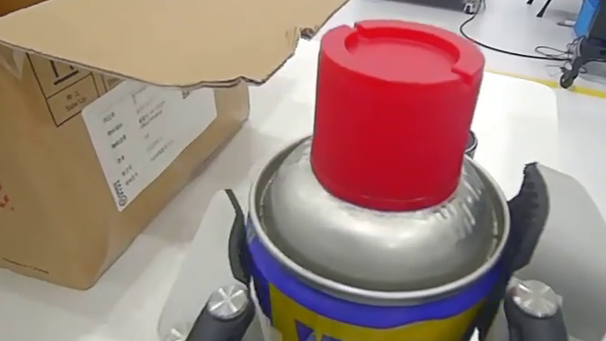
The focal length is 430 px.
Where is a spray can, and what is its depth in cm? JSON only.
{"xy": [378, 235], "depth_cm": 8.4}
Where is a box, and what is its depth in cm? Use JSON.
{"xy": [18, 76], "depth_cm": 18.6}
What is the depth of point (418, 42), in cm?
8.6
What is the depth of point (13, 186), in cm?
21.4
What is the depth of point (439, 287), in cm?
8.4
